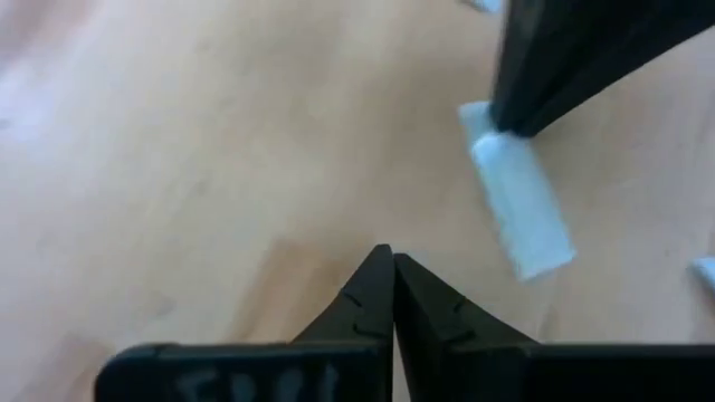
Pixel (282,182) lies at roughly 11.4 cm from the camera.
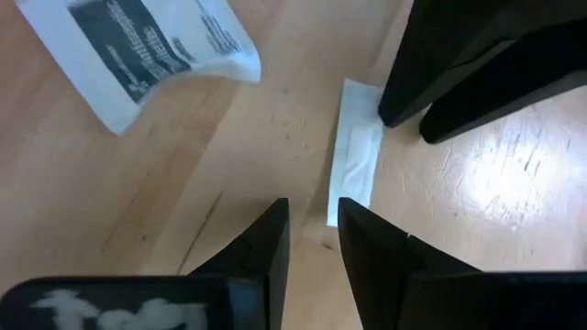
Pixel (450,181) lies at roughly 14.5 cm from the camera.
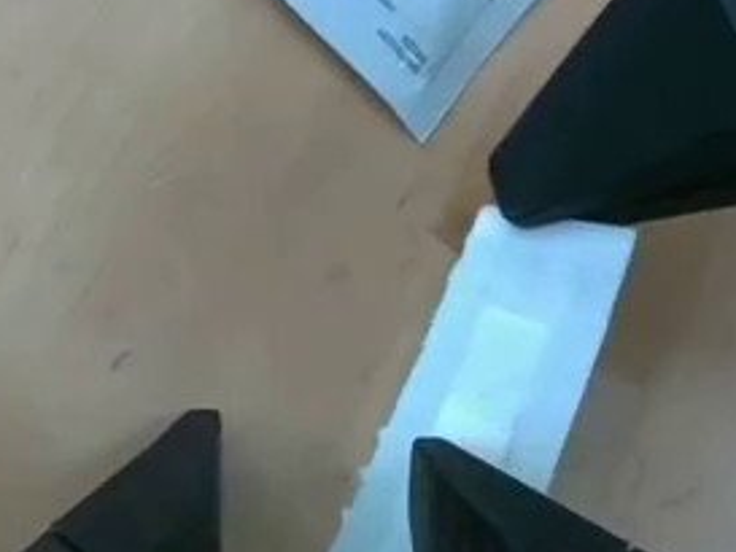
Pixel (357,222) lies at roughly 11.0 cm from the camera.
